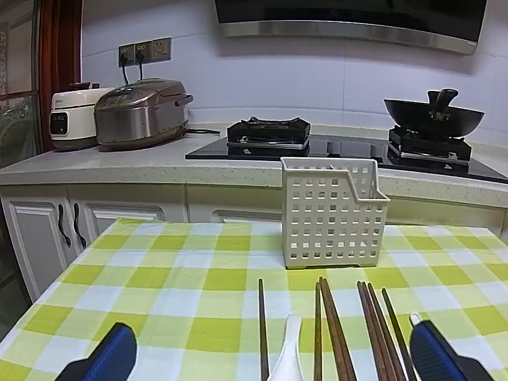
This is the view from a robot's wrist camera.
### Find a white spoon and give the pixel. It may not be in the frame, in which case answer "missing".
284,376

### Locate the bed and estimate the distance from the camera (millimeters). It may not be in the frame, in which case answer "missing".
missing

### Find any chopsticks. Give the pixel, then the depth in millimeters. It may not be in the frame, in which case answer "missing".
387,363, 296 mm

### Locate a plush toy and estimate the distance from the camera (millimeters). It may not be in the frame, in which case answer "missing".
missing

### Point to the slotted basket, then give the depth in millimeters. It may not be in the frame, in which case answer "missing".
331,220, 450 mm

